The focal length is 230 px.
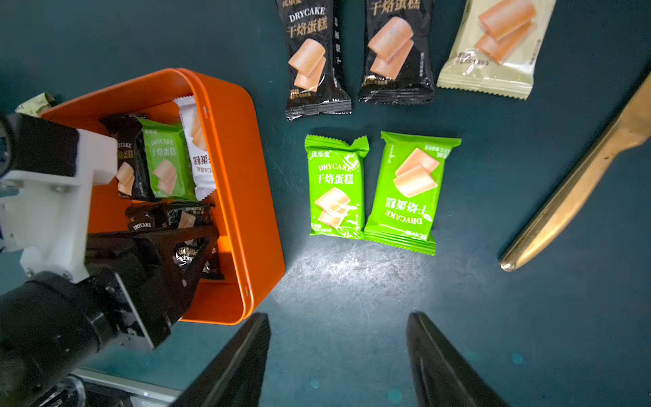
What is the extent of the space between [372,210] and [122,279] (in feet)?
0.556

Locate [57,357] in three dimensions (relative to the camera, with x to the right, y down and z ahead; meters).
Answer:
(-0.141, 0.076, 0.119)

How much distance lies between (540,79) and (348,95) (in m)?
0.124

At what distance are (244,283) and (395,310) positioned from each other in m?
0.134

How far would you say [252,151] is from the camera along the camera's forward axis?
19.6 centimetres

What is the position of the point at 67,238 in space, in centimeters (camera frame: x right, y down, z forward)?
(-15.0, 2.0, 13.1)

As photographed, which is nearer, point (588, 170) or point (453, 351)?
point (453, 351)

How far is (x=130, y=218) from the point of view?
0.844 ft

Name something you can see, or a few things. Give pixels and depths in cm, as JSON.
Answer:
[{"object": "storage box", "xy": [243, 197], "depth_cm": 18.1}]

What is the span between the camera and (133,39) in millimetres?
228

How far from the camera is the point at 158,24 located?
0.217 meters

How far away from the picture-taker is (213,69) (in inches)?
8.25

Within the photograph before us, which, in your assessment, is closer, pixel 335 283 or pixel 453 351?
pixel 453 351

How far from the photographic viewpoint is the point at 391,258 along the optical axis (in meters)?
0.199

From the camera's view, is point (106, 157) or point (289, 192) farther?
point (289, 192)

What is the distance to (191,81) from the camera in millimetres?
152

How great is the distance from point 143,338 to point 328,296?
143 millimetres

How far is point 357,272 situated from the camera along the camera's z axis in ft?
0.692
